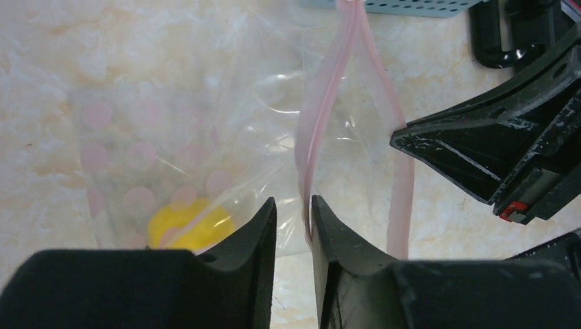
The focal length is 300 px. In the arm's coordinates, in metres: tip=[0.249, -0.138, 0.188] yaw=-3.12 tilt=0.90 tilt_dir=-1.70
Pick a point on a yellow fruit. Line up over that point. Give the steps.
Yellow fruit: pixel (212, 229)
Going straight down, the gripper lands at: (265, 185)
Offset right in the image ≈ -0.055 m
Offset up in the image ≈ -0.046 m
Image right, in the arm's axes = (cos(yaw), sin(yaw)) = (cos(-3.12), sin(-3.12)) = (-1.000, -0.022)
Image up, in the arm's axes = (-sin(yaw), cos(yaw)) = (0.022, -1.000)
Move = offset right × image right + offset up × image up = -0.055 × (-1.000, -0.022) + (-0.046) × (0.022, -1.000) = (0.054, 0.047) m
New position = tip + move = (0.249, -0.138) + (0.054, 0.047) = (0.303, -0.091) m
Distance to move = √(0.054² + 0.047²) = 0.072 m
Lined up before the move (within 0.02 m)? 0.072 ≥ 0.02, so no
